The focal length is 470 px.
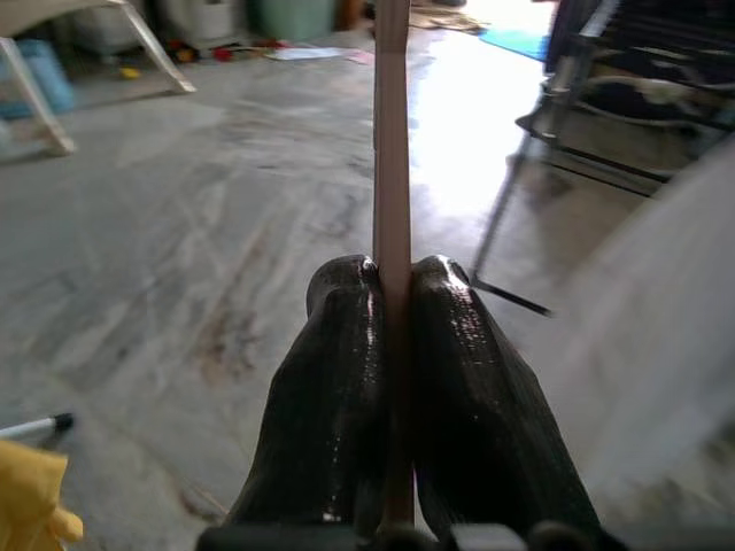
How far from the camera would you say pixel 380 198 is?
0.093 meters

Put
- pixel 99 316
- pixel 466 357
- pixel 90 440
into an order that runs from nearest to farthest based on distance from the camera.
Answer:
pixel 466 357, pixel 90 440, pixel 99 316

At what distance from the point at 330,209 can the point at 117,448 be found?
2.501 feet

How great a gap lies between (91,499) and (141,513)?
3.51 inches

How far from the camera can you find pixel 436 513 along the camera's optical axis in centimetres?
6.7

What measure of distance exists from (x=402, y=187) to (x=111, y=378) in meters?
0.974

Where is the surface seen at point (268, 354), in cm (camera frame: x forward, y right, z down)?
(96.5, -20.3, 16.8)

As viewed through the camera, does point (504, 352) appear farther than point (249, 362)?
No

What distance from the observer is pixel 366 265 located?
0.086 m

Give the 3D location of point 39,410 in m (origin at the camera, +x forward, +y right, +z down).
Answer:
(0.851, -0.594, 0.250)

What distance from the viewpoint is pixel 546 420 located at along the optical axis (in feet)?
0.207

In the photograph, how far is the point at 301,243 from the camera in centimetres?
119.9

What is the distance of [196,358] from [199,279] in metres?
0.218

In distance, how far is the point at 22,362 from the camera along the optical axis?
2.985 ft

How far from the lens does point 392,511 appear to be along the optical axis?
0.236 feet

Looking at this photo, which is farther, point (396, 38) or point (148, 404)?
point (148, 404)

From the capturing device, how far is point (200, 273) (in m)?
1.103

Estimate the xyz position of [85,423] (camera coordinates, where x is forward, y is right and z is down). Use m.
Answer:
(0.842, -0.506, 0.270)

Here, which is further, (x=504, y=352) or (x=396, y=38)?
(x=396, y=38)

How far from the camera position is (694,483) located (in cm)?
85.7

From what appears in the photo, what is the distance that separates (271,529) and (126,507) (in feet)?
2.855

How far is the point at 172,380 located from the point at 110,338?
176mm

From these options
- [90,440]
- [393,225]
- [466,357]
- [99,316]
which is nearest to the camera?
[466,357]
